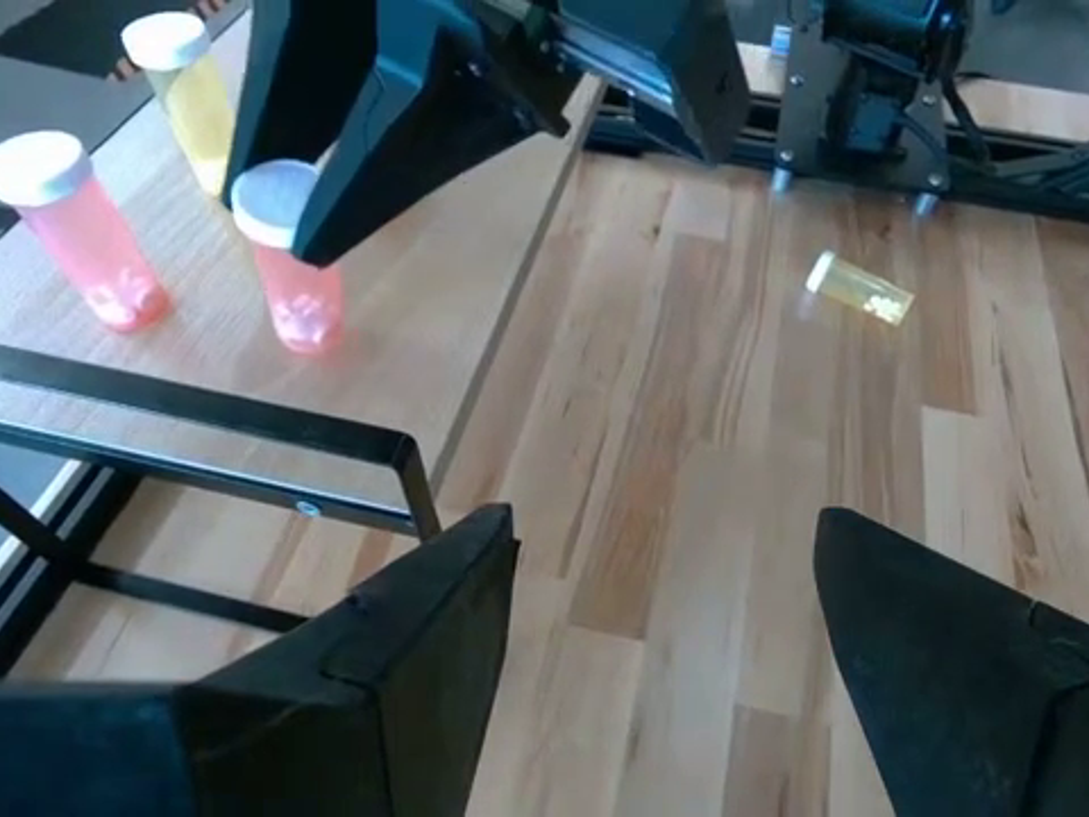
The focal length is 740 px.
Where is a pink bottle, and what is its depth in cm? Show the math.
Pixel: (35, 169)
Edge pixels: (50, 254), (111, 202)
Span in pixels = √((111 − 50)² + (254 − 202)²) = 80 px
Actual span ≈ 2.4 cm
Depth = focal length × actual span / span in pixels = 740 × 2.4 / 80 = 22.2 cm
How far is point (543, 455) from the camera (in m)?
0.40
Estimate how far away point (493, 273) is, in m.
0.27
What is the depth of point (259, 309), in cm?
25.9
